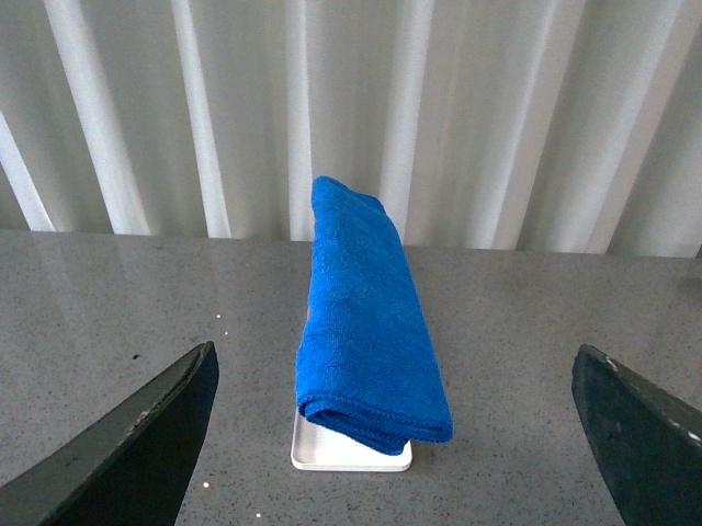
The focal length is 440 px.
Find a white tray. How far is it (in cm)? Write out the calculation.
Location: (320, 448)
Edge pixels: (292, 438), (406, 469)
Span in the image = √((406 - 292)² + (469 - 438)²) = 118 px
Actual span ≈ 10.4 cm
Depth = focal length · actual span / span in the image = 440 · 10.4 / 118 = 38.8 cm
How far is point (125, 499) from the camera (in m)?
0.067
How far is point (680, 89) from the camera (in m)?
0.624
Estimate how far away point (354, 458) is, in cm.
38.1
